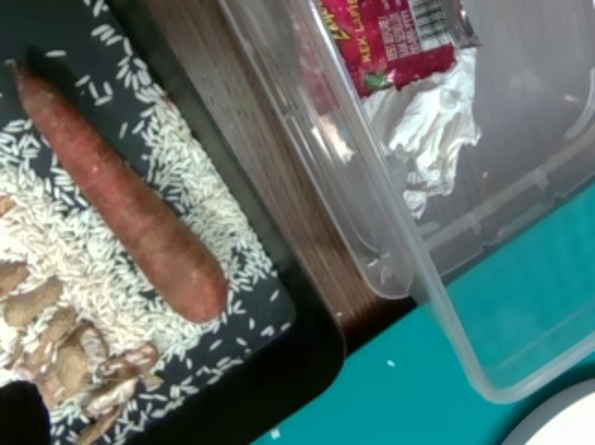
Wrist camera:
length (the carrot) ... 12.5 cm
